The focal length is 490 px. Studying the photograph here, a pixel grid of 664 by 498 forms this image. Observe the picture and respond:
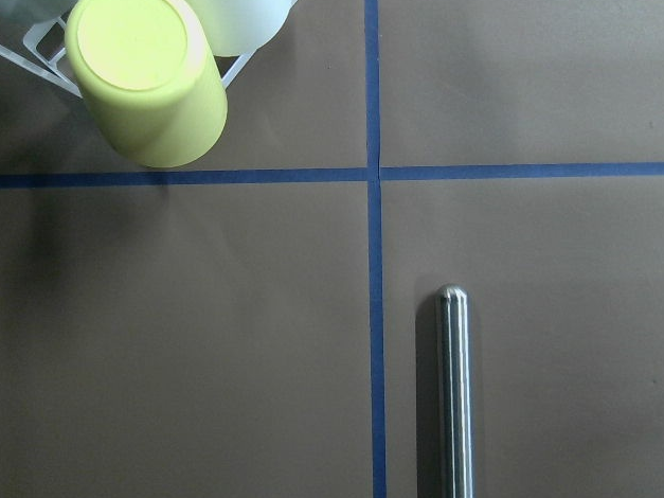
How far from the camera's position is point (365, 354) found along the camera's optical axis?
1.187 feet

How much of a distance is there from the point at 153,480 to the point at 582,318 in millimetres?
338

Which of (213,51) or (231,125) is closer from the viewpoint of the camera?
(213,51)

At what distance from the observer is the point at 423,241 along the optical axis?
36.1 cm

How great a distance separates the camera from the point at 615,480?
14.35 inches

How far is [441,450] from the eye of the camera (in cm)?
35.8

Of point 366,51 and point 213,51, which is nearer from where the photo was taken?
point 213,51

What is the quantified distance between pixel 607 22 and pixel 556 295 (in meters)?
0.202

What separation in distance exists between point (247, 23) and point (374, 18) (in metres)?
0.132

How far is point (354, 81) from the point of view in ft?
1.174

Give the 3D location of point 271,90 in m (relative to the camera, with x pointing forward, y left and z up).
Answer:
(0.357, 0.044, 0.115)

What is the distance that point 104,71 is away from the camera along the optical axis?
0.200 meters

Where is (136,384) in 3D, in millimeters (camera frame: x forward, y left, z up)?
(360, 143, -99)

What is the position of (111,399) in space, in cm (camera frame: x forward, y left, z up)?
(36.0, 16.1, -11.1)

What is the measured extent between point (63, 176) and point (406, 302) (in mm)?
266

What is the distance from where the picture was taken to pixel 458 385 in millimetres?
349

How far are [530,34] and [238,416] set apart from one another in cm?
35.1

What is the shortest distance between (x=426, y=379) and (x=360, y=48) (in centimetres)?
24.7

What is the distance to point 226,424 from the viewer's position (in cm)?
36.1

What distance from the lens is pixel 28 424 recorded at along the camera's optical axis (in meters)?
0.360

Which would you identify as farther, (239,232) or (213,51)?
(239,232)
